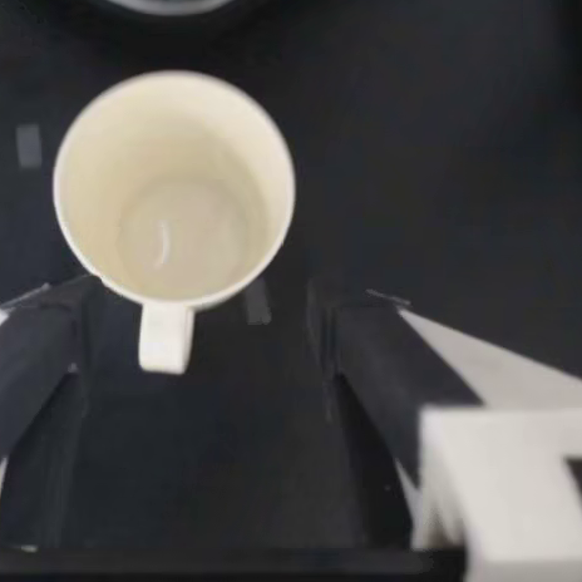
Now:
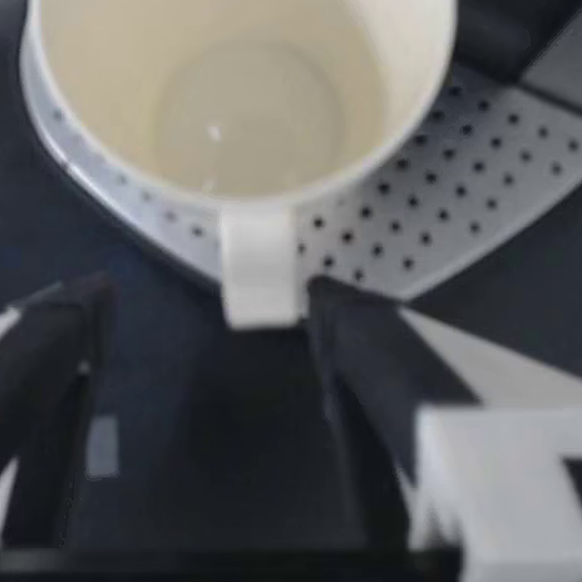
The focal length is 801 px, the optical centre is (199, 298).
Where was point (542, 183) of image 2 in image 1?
out of view
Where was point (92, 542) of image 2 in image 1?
[26, 212]
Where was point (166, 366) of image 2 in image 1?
[73, 83]
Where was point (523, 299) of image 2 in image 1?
[326, 16]
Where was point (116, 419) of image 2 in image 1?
[38, 123]
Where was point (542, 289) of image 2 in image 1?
[339, 8]
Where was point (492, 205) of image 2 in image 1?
out of view
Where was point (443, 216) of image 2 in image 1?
out of view
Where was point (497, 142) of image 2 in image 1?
out of view
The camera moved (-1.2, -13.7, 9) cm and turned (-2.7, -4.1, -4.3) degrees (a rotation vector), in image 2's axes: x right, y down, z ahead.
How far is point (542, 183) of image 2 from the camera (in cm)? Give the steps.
In image 1: out of view, so can't triangulate
Depth: about 22.3 cm
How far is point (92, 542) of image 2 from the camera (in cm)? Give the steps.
In image 1: (26, 212)
Lens distortion: small
With the camera's turn undone = (26, 212) rotated by (2.7, 4.1, 4.3) degrees = (92, 164)
Shift in y = 164 - 542 = -378 px
Pixels from centre = 164 - 298 = -134 px
Depth = (focal length * move down - pixels from centre * move ahead) / shift = (801 * (-13.7) - (-134) * 9) / (-378) = (-10973.7 - (-1206)) / (-378) = -9767.7 / (-378) = 25.8 cm
